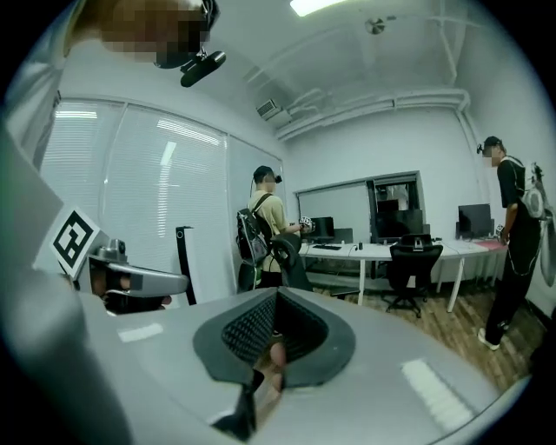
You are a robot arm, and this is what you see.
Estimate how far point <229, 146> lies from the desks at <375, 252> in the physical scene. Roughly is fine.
224 cm
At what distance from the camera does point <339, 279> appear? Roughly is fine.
222 cm
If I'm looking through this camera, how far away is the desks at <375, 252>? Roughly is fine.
136 cm
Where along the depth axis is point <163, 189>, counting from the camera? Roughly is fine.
90 cm
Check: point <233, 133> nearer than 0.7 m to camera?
nope
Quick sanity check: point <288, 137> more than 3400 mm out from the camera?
nope
